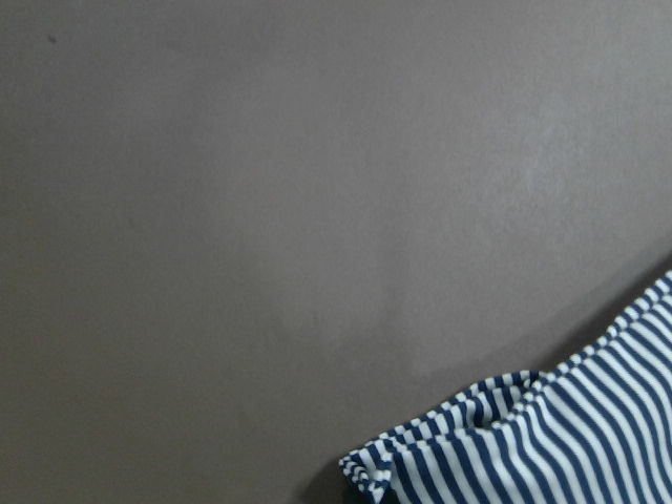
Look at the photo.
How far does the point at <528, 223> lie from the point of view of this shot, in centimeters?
19.2
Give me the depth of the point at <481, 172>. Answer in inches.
7.6
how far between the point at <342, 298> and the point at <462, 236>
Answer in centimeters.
5.2
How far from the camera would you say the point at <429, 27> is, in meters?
0.197
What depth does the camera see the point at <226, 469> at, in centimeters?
15.8
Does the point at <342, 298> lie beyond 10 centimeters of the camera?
yep
